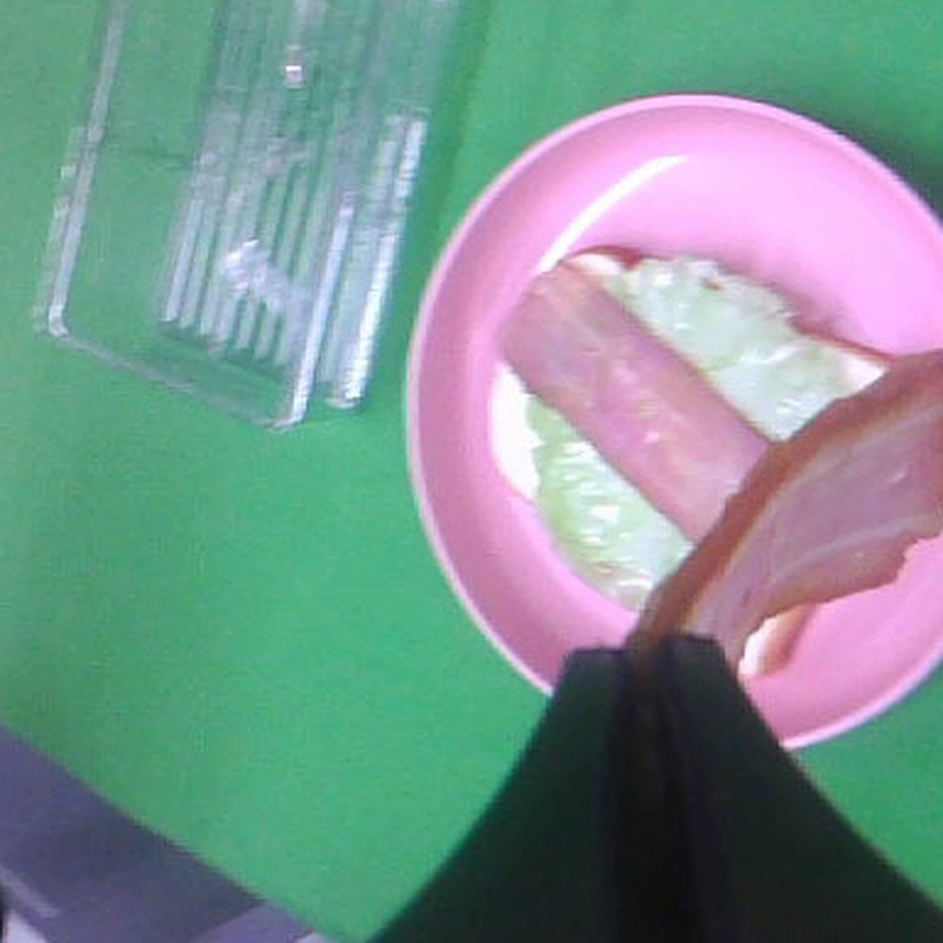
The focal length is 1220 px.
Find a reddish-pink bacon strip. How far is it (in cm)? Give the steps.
Position in the image: (579, 349)
Opposite edges: (587, 440), (672, 349)
Size in the image = √((672 − 587)² + (440 − 349)²) = 125 px
True size ≈ 4.2 cm
Distance from the camera = focal length × true size / size in the image = 1220 × 4.2 / 125 = 41.0 cm
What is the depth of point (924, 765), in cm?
38.1
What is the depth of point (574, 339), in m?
0.404
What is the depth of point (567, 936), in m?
0.071
